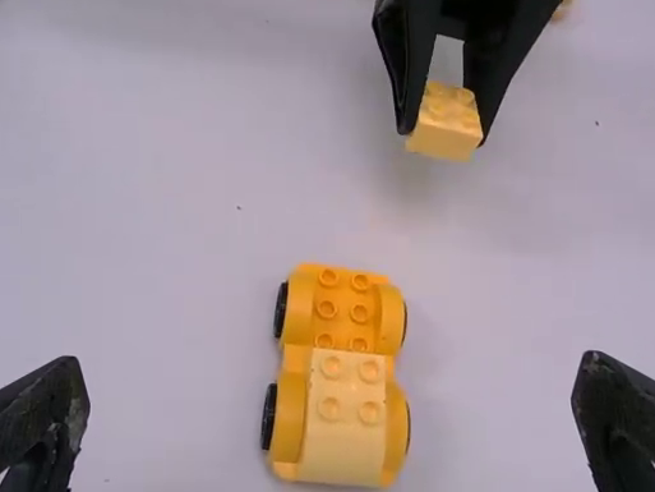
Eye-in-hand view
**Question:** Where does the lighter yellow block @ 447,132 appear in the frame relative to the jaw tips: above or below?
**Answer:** above

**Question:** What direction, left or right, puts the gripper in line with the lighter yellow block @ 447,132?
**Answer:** right

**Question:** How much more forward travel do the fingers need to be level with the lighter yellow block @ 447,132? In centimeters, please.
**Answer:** around 15.2 centimeters

